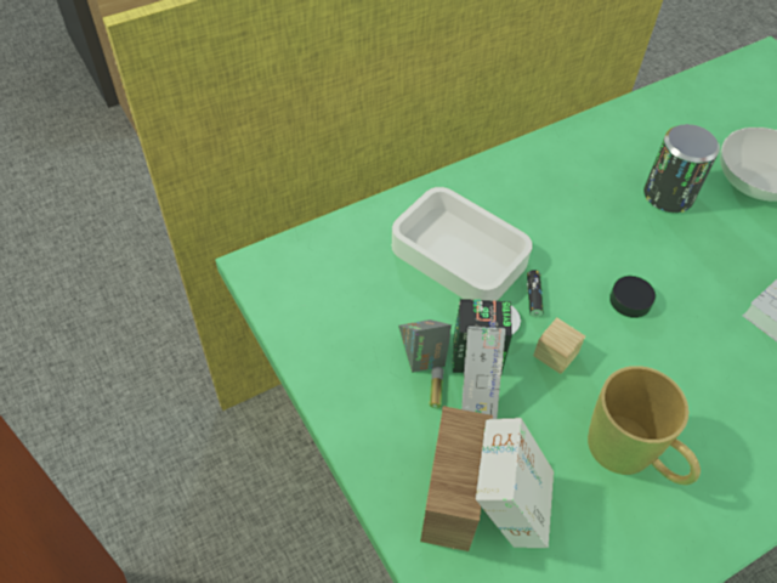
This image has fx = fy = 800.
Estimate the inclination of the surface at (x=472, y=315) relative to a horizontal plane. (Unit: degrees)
Roughly 0°.
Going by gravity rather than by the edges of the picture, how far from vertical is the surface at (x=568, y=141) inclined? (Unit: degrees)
Roughly 90°.
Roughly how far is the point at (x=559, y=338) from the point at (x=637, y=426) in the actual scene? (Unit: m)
Roughly 0.138 meters.
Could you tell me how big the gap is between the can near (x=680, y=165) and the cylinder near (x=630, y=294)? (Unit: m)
Roughly 0.146 meters.
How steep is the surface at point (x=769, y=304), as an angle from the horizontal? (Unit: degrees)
Roughly 0°.
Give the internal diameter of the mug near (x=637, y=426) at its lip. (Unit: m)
Roughly 0.086 meters.
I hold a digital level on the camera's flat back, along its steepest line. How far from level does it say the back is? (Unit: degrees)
Roughly 36°.
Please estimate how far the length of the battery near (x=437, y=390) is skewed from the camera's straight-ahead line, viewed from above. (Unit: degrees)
Roughly 4°.
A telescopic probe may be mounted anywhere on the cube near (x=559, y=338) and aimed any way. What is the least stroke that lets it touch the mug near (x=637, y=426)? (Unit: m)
Roughly 0.066 meters.
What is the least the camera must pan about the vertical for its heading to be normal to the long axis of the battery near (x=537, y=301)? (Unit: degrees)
Roughly 87°.
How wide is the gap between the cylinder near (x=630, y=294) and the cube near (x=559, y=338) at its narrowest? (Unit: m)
Roughly 0.088 meters.
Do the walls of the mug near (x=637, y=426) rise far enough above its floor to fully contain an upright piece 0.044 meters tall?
Yes.
